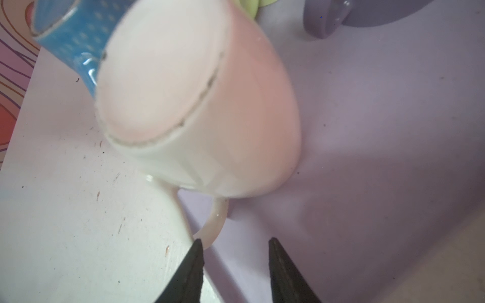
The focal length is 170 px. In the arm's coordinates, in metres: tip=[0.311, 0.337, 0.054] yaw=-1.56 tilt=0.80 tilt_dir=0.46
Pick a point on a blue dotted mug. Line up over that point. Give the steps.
Blue dotted mug: at (73, 25)
Going straight down, the gripper lands at: (251, 232)
Offset right in the picture: about -0.050 m
Offset up in the picture: about 0.099 m
Picture right, in the arm's axes = (cos(yaw), sin(yaw)) = (cos(-1.56), sin(-1.56)) = (0.011, -1.000)
Picture up, in the arm's axes = (-sin(yaw), cos(yaw)) = (1.000, 0.011)
Move = offset right * picture right + offset up * picture up = -0.050 * (0.011, -1.000) + 0.099 * (1.000, 0.011) = (0.098, 0.051) m
Target = tip + move = (0.311, 0.337) + (0.098, 0.051) = (0.409, 0.388) m
Distance to move = sqrt(0.098^2 + 0.051^2) = 0.110 m
Already lined up (within 0.02 m)? 0.110 >= 0.02, so no
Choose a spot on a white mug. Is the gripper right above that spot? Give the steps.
White mug: at (189, 99)
Going straight down, the gripper lands at: (251, 232)
Offset right in the picture: about 0.019 m, after correcting for the viewing angle (in raw pixels, the point is left of the landing spot)
Offset up in the picture: about 0.049 m
Picture right, in the arm's axes = (cos(yaw), sin(yaw)) = (cos(-1.56), sin(-1.56)) = (0.011, -1.000)
Picture up, in the arm's axes = (-sin(yaw), cos(yaw)) = (1.000, 0.011)
Move = offset right * picture right + offset up * picture up = 0.019 * (0.011, -1.000) + 0.049 * (1.000, 0.011) = (0.049, -0.018) m
Target = tip + move = (0.311, 0.337) + (0.049, -0.018) = (0.360, 0.319) m
Distance to move = sqrt(0.049^2 + (-0.018)^2) = 0.052 m
Lined up (within 0.02 m)? 0.052 >= 0.02, so no
